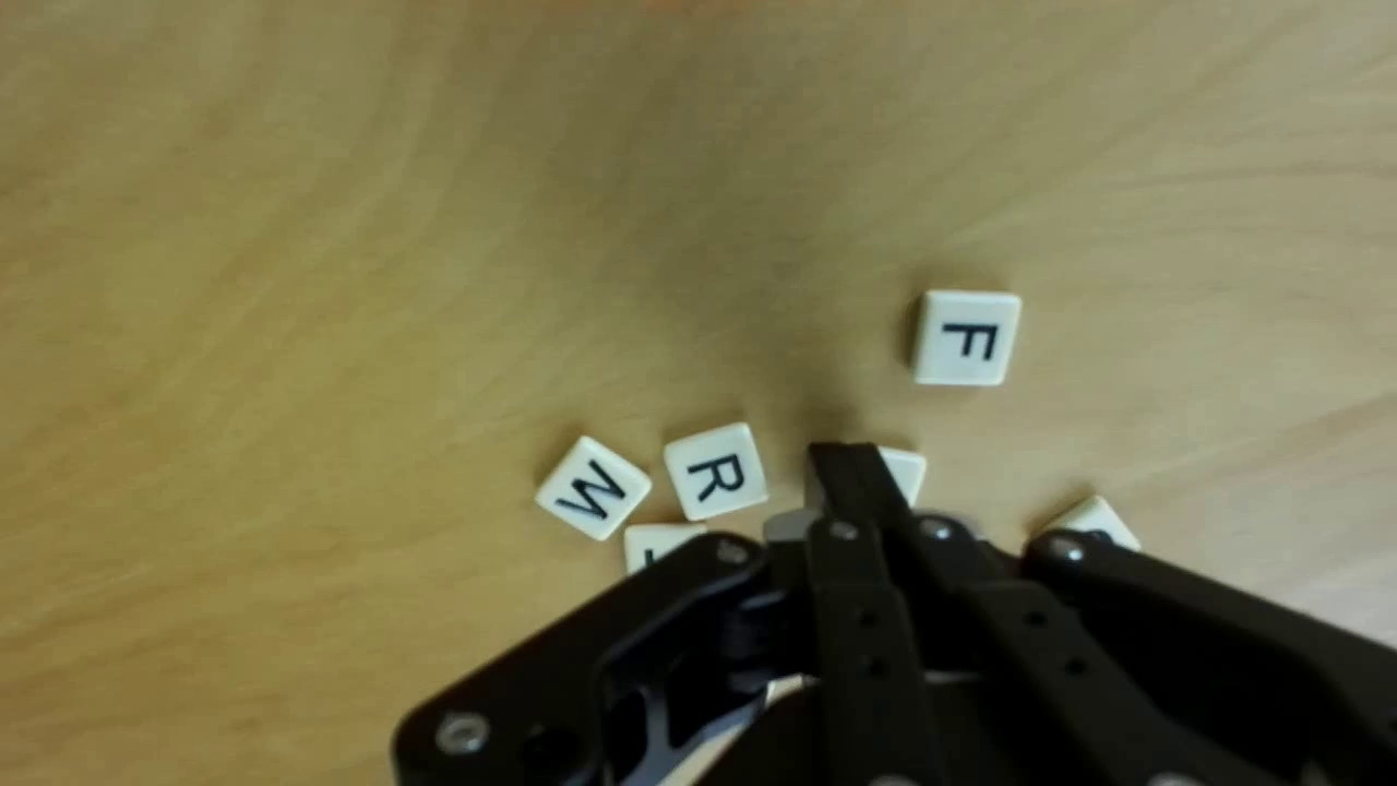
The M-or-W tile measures 1.9 cm across.
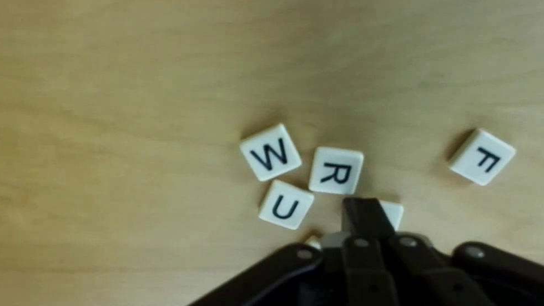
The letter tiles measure 1.9 cm across.
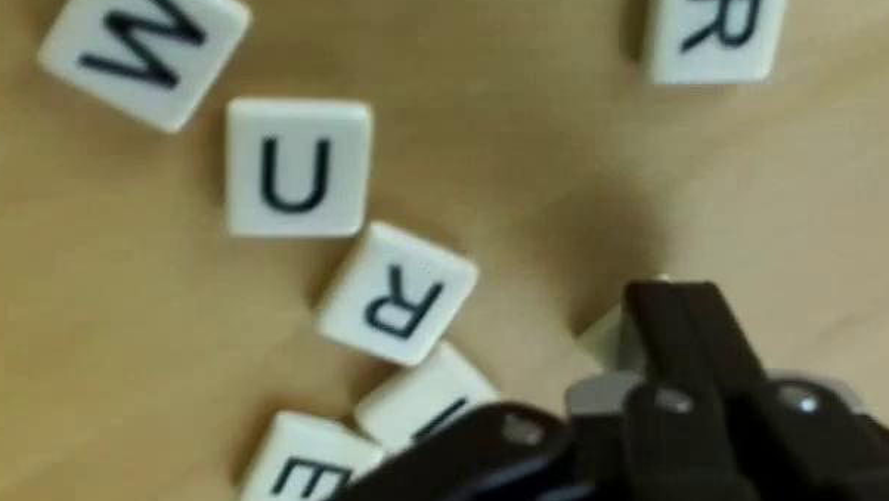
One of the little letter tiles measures 1.8 cm across.
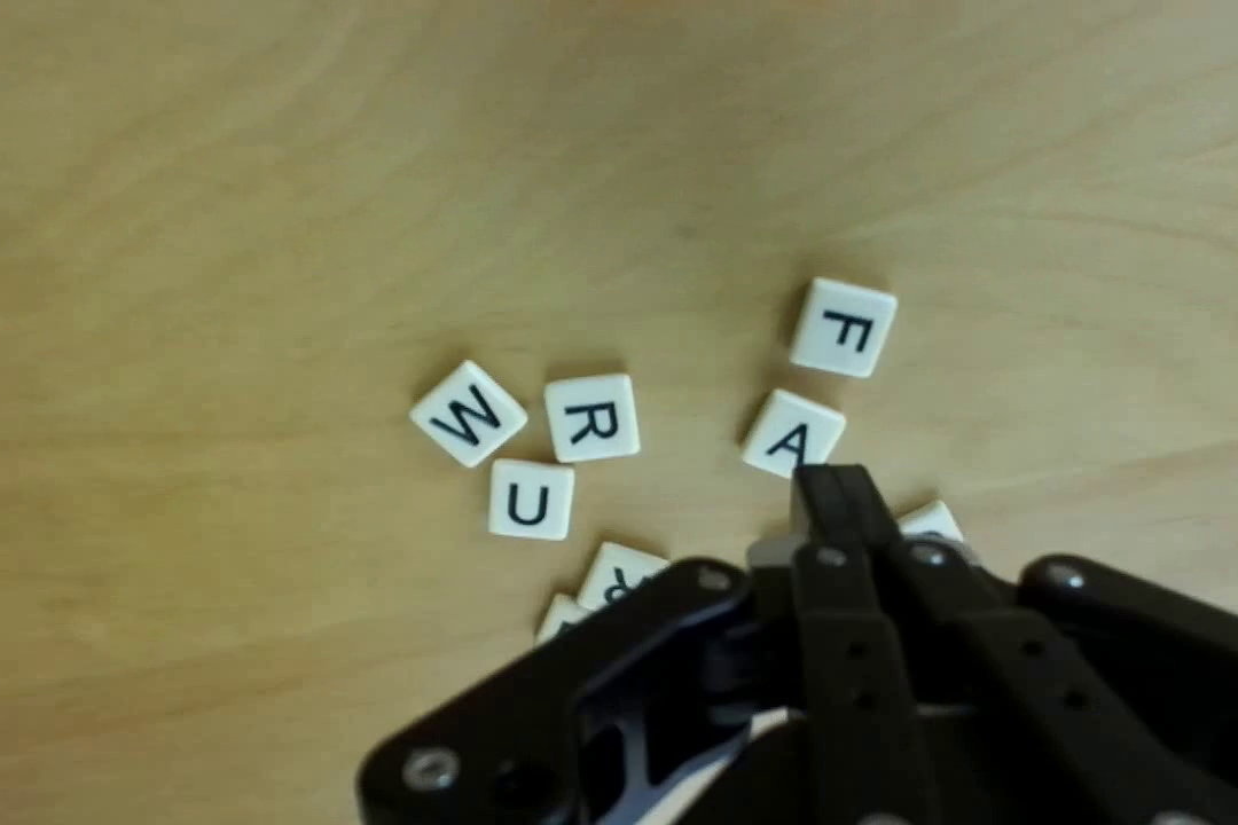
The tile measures 1.9 cm across.
